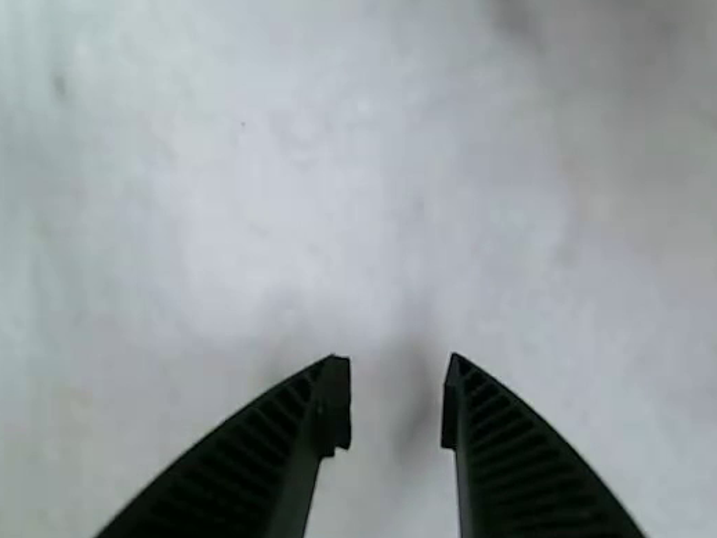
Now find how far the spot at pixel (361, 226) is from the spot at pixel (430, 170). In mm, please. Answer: 20 millimetres.
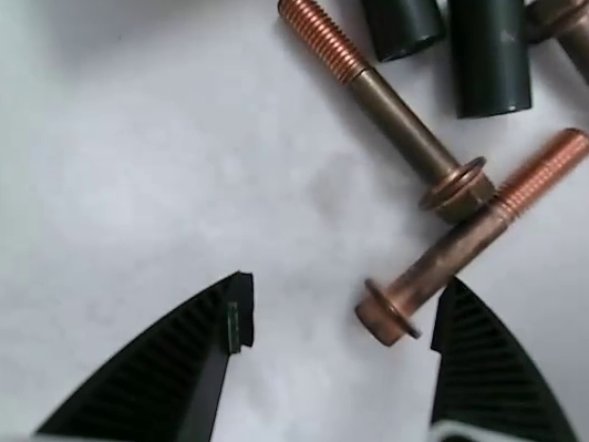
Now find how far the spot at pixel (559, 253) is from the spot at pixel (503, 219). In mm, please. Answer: 23 millimetres.
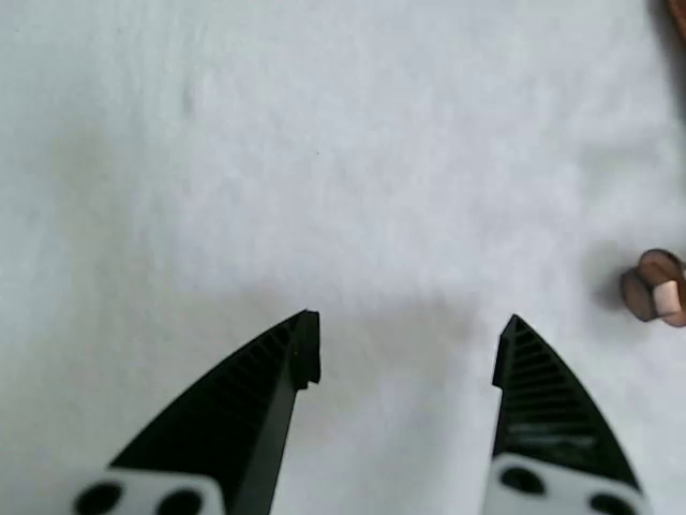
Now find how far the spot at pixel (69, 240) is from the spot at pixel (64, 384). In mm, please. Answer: 46 millimetres.
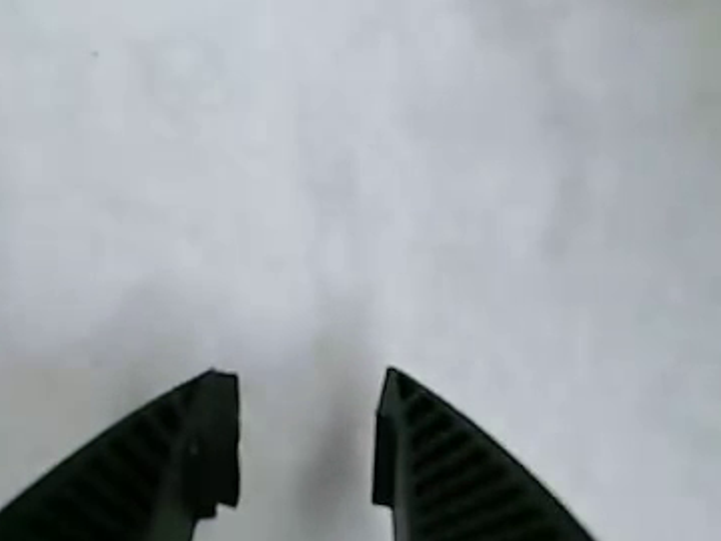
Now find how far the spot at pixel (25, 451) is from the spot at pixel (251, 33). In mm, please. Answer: 74 millimetres.
